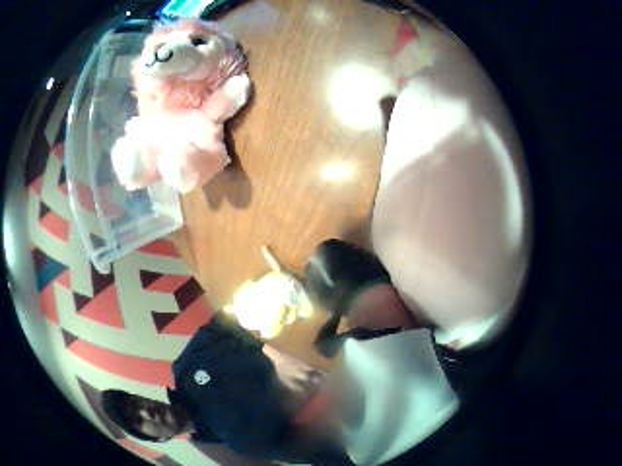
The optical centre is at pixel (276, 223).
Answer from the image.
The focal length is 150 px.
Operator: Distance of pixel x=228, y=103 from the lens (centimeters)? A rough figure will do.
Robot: Pixel x=228, y=103 appears at a camera distance of 10 centimeters.
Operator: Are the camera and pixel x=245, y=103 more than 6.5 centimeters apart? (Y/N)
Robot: Y
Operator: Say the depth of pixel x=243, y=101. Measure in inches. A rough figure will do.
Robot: Measured from the camera, pixel x=243, y=101 is 4 inches away.
